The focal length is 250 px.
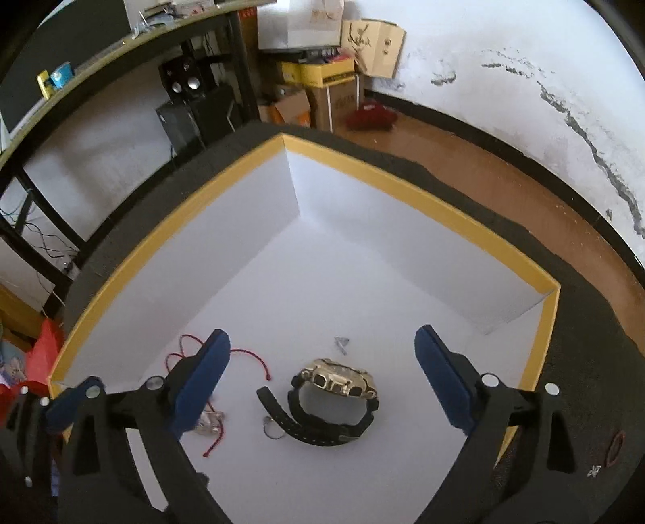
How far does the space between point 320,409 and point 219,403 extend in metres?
0.09

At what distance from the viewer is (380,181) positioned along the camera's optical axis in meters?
0.16

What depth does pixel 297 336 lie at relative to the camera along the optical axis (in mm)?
207

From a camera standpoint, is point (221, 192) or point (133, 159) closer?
point (221, 192)

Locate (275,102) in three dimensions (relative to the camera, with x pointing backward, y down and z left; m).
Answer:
(-0.869, -0.686, 0.204)

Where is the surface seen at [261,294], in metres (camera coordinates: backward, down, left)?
(-0.229, 0.028, 0.059)

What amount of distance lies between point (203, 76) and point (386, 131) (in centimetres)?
93.5

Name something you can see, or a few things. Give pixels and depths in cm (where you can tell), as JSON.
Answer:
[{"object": "silver ring", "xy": [271, 427]}, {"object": "small red ring", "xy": [614, 442]}, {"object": "silver pendant", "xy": [210, 421], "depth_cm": 16.6}]

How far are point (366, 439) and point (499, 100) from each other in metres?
1.43

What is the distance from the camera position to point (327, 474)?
0.475ft

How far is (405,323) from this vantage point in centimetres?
20.5

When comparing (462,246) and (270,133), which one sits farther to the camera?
(270,133)

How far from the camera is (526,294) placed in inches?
4.79

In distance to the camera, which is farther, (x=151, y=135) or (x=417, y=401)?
(x=151, y=135)

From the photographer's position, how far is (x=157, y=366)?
0.634ft

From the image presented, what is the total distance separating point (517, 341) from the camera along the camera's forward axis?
12.1 cm

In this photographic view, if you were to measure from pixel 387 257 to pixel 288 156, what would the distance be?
0.414 feet

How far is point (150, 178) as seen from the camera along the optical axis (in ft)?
3.18
